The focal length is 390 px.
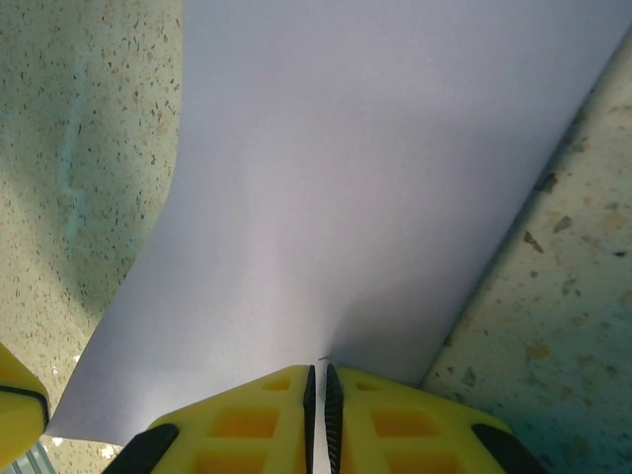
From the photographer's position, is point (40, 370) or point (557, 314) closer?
point (557, 314)

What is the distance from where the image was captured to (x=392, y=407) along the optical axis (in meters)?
0.069

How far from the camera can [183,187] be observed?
0.124m

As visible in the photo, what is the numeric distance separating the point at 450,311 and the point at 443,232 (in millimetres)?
16

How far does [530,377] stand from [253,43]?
100 millimetres

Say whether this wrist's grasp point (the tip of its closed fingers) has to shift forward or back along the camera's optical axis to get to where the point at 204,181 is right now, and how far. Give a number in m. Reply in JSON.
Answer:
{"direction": "forward", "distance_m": 0.024}

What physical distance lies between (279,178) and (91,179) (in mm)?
108

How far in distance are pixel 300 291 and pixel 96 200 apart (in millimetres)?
113

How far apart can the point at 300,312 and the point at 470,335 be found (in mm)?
42

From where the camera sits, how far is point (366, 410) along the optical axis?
0.221 ft

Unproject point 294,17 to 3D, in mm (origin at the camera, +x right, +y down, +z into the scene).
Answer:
(-6, -54, 93)

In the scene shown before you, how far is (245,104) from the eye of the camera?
0.105m

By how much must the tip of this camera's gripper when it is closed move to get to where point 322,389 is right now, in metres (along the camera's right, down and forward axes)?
(0.000, 0.003, 0.005)

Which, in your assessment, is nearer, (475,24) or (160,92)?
(475,24)

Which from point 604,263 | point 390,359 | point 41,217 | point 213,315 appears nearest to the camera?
point 604,263

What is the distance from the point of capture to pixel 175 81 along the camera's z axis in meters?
0.123

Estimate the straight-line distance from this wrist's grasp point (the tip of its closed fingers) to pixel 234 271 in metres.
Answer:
0.041

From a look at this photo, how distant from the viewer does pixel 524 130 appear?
66mm

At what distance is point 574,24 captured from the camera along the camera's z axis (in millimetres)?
61

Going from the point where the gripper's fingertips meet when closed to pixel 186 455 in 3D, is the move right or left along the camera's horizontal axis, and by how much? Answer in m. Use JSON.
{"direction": "left", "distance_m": 0.020}

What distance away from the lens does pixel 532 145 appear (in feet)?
0.215

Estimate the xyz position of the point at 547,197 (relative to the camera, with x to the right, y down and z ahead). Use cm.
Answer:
(3.9, -0.7, 6.5)

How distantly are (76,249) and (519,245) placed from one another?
182mm

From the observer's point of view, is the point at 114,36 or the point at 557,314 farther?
the point at 114,36

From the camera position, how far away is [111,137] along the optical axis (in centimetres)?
15.0

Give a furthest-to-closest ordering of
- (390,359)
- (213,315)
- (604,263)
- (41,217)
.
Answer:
(41,217) > (213,315) > (390,359) > (604,263)

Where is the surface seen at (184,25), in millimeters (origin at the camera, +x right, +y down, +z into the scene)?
(-41, -67, 118)
